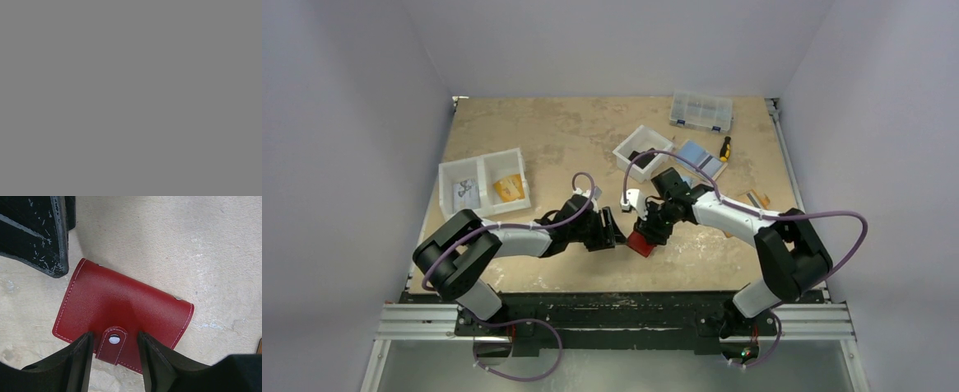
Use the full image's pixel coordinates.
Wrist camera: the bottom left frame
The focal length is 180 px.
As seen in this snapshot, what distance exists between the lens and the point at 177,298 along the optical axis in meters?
0.159

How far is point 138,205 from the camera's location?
0.151 metres

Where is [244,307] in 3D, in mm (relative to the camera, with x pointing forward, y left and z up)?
(170, -105, -13)

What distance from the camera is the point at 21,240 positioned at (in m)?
0.088

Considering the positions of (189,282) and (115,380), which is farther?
(115,380)

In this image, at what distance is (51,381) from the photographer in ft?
0.206

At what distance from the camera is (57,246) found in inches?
3.77

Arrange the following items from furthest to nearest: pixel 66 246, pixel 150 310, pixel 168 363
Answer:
pixel 150 310 > pixel 66 246 > pixel 168 363

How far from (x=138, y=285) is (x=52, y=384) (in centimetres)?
10.4

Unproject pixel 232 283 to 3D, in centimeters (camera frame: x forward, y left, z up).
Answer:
(16.6, -9.1, 0.9)

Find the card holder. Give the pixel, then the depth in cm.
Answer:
[122, 304], 14.9 cm

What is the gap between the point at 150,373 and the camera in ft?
0.324

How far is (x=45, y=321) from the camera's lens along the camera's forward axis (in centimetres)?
17.1

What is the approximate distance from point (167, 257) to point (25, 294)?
0.456 ft

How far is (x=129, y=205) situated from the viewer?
0.151 m

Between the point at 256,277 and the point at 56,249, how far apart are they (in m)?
0.168

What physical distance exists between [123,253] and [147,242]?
0.023 metres

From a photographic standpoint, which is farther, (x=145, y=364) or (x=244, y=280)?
(x=244, y=280)
